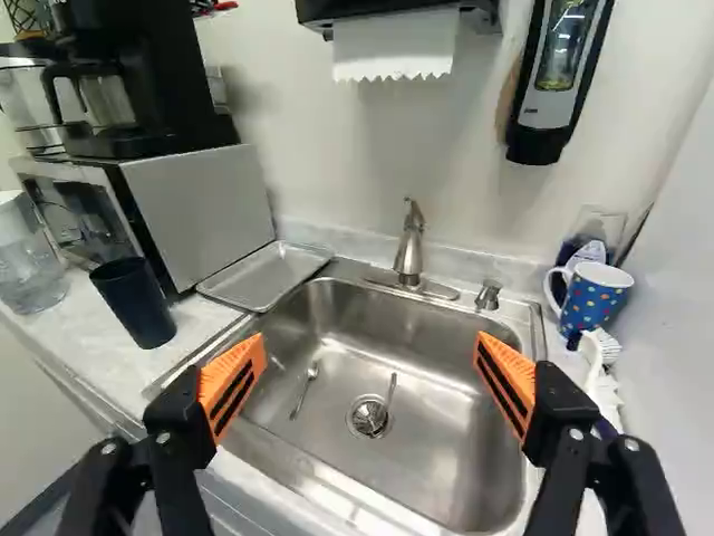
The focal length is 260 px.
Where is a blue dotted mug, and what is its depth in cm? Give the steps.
Pixel: (598, 287)
Edge pixels: (581, 262), (601, 324)
Span in pixels = √((601 − 581)² + (324 − 262)²) = 65 px
True span ≈ 11.5 cm
Depth = focal length × true span / span in pixels = 260 × 11.5 / 65 = 46.0 cm
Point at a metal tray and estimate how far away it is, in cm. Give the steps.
Pixel: (261, 278)
Edge pixels: (223, 302), (320, 248)
Span in pixels = √((320 − 223)² + (302 − 248)²) = 111 px
True span ≈ 31.9 cm
Depth = focal length × true span / span in pixels = 260 × 31.9 / 111 = 74.7 cm
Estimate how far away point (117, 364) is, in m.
0.477
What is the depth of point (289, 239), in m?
0.881
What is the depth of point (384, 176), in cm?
68.4
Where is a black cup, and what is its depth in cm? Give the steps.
Pixel: (125, 281)
Edge pixels: (112, 261), (166, 341)
Span in pixels = √((166 − 112)² + (341 − 261)²) = 97 px
True span ≈ 17.5 cm
Depth = focal length × true span / span in pixels = 260 × 17.5 / 97 = 46.9 cm
